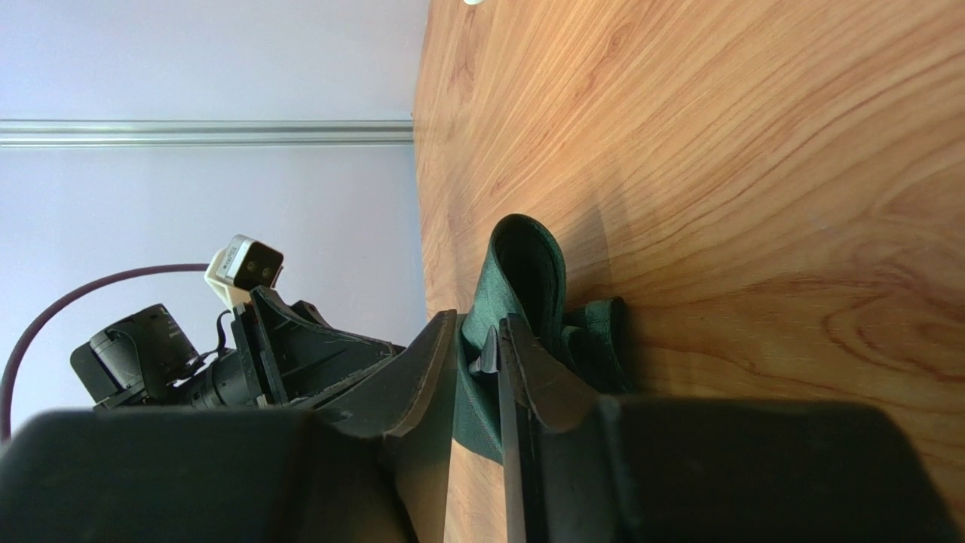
Determine whether the green garment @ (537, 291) is within 1 cm of the end-effector fingertips. Answer yes or no. -> No
